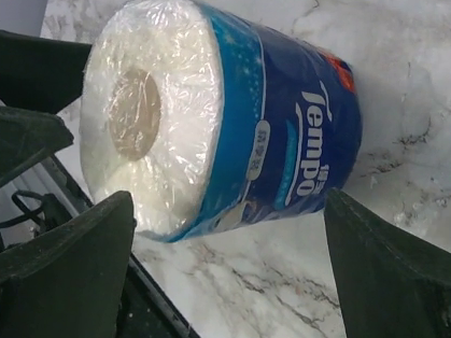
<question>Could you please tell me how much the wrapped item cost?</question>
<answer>I'm sorry, but the photo doesn't show what it cost.</answer>
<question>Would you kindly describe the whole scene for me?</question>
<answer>A wrapped roll in blue and clear packaging with white lettering lies on its side on a white, marble-patterned surface with dark veins. Dark gripper fingers reach in from the lower left and lower right, and more dark parts are visible along the left side.</answer>
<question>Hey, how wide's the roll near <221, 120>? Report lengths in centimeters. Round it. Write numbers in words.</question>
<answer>ten centimetres</answer>
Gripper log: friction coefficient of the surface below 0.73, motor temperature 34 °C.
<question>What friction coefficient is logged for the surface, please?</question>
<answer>It is 0.73.</answer>
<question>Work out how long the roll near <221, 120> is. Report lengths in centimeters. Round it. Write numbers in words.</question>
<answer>fourteen centimetres</answer>
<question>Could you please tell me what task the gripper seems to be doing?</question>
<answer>Grasping or handling a wrapped paper roll</answer>
